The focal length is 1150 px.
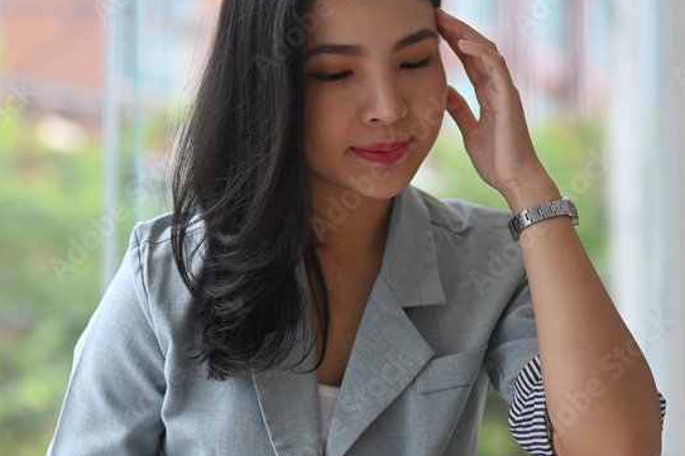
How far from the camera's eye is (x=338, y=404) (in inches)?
49.2

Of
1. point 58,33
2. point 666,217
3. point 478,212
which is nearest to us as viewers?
point 478,212

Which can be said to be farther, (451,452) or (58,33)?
(58,33)

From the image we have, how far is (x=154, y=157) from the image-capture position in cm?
450

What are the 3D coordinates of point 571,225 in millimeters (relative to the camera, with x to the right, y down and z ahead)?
(254, -3, 1309)

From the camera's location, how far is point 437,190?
5.38m

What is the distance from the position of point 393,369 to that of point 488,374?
7.5 inches

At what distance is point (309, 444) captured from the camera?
48.3 inches

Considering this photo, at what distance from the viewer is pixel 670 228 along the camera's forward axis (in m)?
4.12

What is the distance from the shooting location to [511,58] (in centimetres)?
600

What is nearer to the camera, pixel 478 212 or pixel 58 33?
pixel 478 212

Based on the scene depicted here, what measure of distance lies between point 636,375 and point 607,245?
3.31m

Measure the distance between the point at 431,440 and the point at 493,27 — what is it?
4962mm

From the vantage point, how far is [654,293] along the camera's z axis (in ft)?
14.0

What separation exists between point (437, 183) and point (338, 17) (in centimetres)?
413

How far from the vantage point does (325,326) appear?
1333 millimetres

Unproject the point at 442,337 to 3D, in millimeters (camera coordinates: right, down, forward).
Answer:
(115, 127, 1345)

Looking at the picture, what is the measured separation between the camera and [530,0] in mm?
6132

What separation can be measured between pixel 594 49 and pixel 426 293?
5.32 metres

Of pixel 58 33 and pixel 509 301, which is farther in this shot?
pixel 58 33

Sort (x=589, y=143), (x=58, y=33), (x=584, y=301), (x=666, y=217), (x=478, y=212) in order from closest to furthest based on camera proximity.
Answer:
(x=584, y=301), (x=478, y=212), (x=666, y=217), (x=58, y=33), (x=589, y=143)

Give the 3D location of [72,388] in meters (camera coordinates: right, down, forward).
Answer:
(-0.30, 0.18, 1.27)

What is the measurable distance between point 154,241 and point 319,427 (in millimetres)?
298
